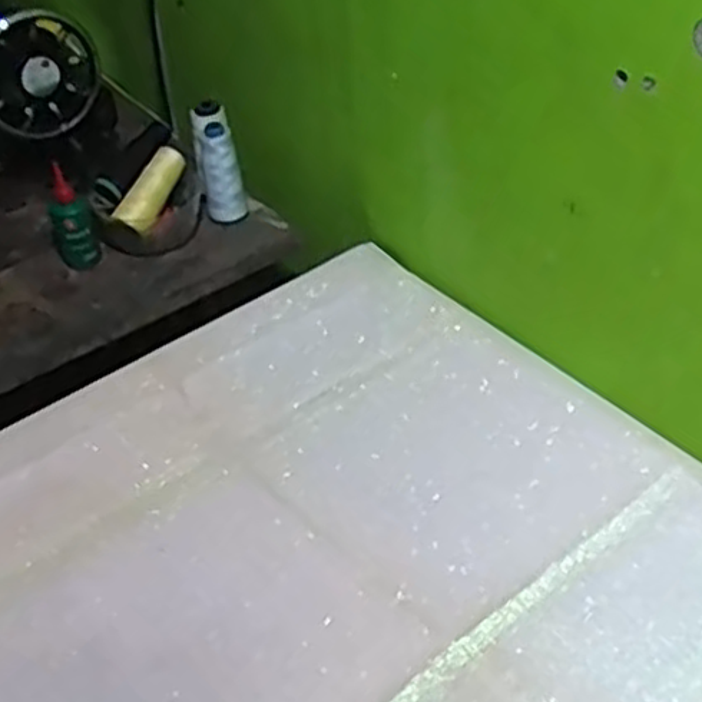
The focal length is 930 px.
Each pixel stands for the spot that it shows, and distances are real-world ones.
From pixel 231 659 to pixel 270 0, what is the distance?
720mm

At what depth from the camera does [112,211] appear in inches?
40.63

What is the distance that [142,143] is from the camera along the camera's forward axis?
3.515ft

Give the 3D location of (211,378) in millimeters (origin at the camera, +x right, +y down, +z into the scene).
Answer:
(-133, 27, 887)

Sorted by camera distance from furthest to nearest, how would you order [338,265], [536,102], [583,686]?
[338,265]
[536,102]
[583,686]

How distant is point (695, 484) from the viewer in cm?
75.7

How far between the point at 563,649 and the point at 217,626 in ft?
0.828

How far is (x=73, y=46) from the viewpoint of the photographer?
107.8cm

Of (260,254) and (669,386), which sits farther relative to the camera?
(260,254)

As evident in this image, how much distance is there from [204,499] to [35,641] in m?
0.174

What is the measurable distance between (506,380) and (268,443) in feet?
0.744

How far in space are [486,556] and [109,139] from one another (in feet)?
2.446

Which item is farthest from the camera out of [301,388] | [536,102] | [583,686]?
[301,388]

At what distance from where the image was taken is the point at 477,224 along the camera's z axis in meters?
0.889

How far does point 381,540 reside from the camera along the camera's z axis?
2.382 feet

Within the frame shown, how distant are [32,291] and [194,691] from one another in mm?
539

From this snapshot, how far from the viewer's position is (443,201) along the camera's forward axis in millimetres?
918

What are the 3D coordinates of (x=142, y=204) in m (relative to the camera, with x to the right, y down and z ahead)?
(-0.235, -0.165, 1.054)

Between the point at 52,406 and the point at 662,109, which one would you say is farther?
the point at 52,406

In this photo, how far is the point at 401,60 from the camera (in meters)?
0.862

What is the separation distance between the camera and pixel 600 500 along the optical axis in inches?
29.64

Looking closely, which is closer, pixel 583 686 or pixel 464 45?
pixel 583 686

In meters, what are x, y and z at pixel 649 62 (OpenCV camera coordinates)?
(0.206, -0.199, 0.646)
